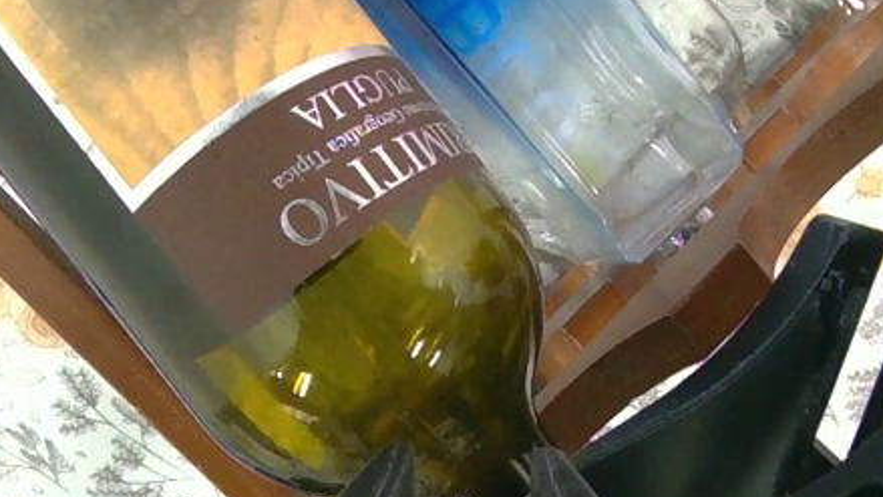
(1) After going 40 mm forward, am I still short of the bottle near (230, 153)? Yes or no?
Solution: no
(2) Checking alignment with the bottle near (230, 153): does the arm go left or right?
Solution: left
